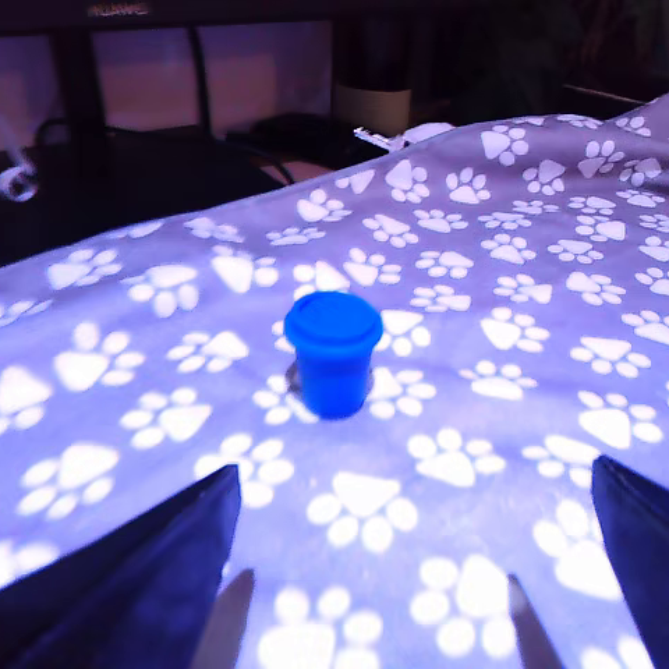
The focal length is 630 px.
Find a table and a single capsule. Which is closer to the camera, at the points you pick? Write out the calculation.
Table: at (662, 278), depth ≈ 35.6 cm
Single capsule: at (333, 353), depth ≈ 21.8 cm
Compare the depths: 21.8 < 35.6
Closer to the camera: single capsule
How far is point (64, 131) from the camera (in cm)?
44.6
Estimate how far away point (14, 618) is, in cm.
6.8
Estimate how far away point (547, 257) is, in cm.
37.1
